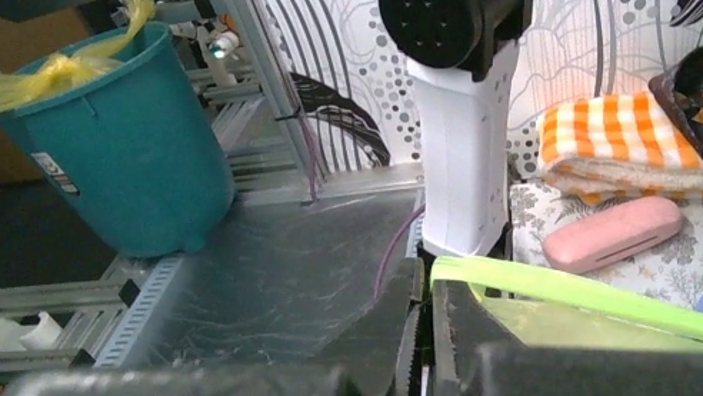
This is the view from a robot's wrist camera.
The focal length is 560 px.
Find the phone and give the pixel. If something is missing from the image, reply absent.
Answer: absent
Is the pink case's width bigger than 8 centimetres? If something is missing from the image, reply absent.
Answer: No.
